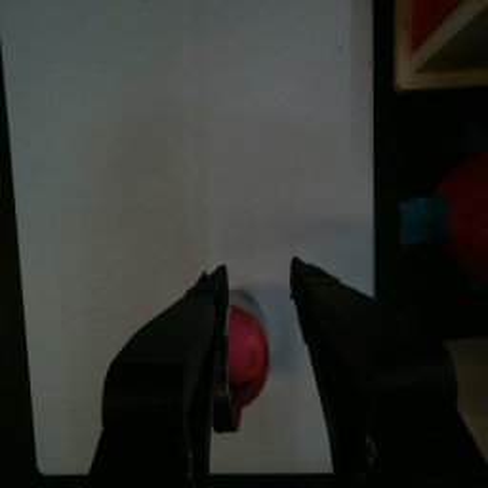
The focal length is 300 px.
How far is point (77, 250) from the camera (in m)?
0.209
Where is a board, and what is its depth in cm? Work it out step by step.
Pixel: (172, 172)
Endpoints: (20, 237), (372, 237)
Size in the image = 372 − 20 = 352 px
True size ≈ 24.5 cm
Depth = focal length × true size / size in the image = 300 × 24.5 / 352 = 20.9 cm
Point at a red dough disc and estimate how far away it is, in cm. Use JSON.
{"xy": [246, 355], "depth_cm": 17.3}
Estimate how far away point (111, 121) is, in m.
0.200
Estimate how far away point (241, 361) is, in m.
0.172
